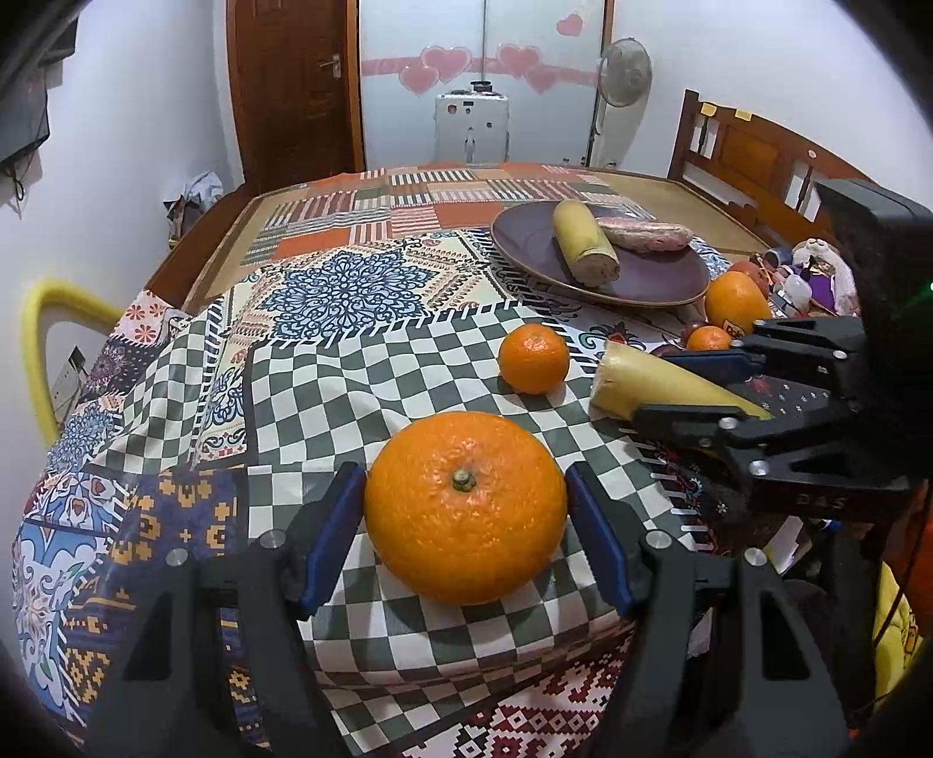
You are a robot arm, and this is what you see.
1. Someone directly behind the camera, looking where it looks, wants to face the dark round plate near (652, 280). Should they turn left or right?
right
2. If the camera pans steadily, which direction, right or left, makes the dark round plate near (652, 280) drop out of view soonest?
left
